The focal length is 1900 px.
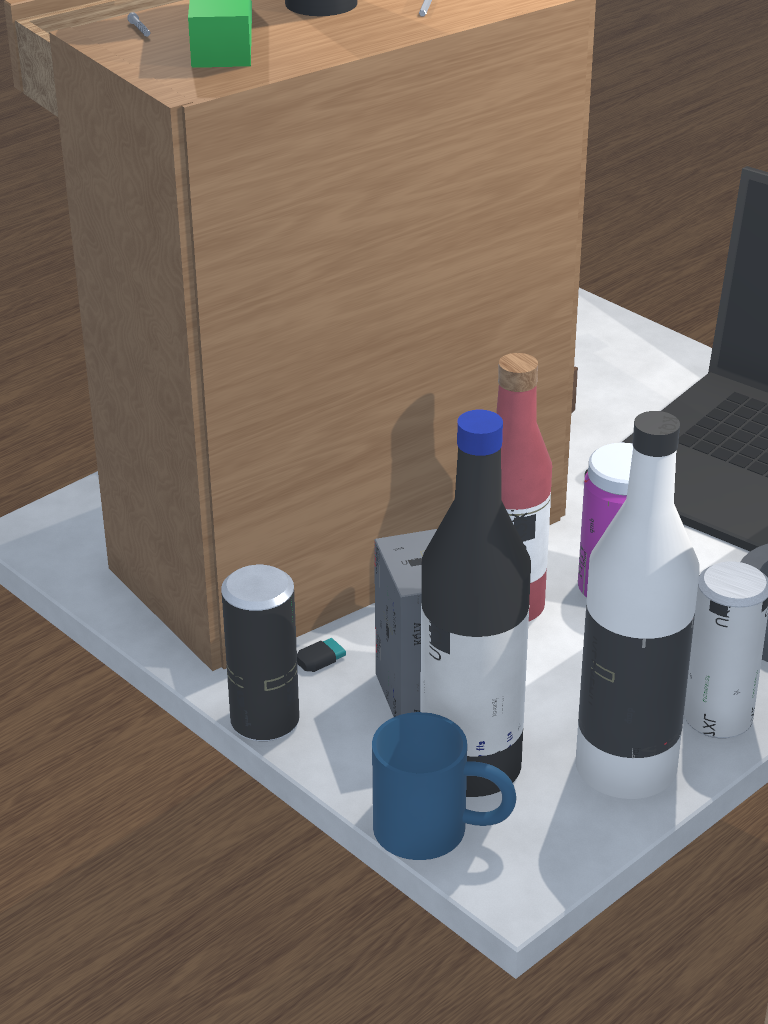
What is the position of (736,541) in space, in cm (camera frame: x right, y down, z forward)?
(30.5, 2.6, 163.9)

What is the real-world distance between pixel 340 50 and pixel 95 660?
5.369 ft

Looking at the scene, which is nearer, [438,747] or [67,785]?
[438,747]

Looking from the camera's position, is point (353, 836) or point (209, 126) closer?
point (209, 126)

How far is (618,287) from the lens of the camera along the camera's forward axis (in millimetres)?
3755

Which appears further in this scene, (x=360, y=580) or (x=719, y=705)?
(x=360, y=580)

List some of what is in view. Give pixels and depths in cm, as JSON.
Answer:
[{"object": "block", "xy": [220, 33], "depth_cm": 128.2}, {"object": "can", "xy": [726, 649], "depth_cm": 138.7}]

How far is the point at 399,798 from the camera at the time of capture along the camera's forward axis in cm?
130.8

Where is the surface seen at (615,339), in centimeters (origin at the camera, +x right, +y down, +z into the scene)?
(23.7, -17.7, 194.1)

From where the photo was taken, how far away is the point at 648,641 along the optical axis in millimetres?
1303

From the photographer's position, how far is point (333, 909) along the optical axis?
2.402 metres

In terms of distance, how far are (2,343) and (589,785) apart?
2413mm

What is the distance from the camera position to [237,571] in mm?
1394

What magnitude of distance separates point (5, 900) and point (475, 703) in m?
1.263

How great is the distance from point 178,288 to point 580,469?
54.6 cm

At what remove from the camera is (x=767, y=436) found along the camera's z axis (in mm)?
1764

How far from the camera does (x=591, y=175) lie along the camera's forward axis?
4182 mm

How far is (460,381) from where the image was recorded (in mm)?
1517
